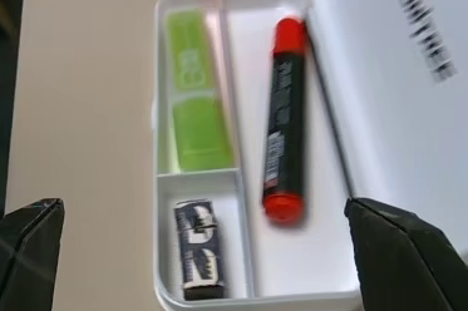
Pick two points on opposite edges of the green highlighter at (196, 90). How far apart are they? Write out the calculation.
Actual span ≈ 2.5 cm
Edge pixels: (169, 94), (218, 87)
Span in pixels = √((218 − 169)² + (94 − 87)²) = 49 px
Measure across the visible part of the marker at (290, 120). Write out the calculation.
Actual span ≈ 1.6 cm
Edge pixels: (268, 120), (304, 121)
Span in pixels = √((304 − 268)² + (121 − 120)²) = 36 px
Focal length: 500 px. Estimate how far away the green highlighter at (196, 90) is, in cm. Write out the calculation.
Distance = focal length × actual span / span in pixels = 500 × 2.5 / 49 = 25.5 cm
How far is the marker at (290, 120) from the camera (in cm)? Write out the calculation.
Distance = focal length × actual span / span in pixels = 500 × 1.6 / 36 = 22.2 cm
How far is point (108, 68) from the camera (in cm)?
28.6
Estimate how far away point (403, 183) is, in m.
0.191
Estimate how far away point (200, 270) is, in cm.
19.6
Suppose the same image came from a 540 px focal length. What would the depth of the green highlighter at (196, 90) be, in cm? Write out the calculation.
Distance = focal length × actual span / span in pixels = 540 × 2.5 / 49 = 27.6 cm
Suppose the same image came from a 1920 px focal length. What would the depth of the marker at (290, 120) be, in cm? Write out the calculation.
Distance = focal length × actual span / span in pixels = 1920 × 1.6 / 36 = 85.3 cm
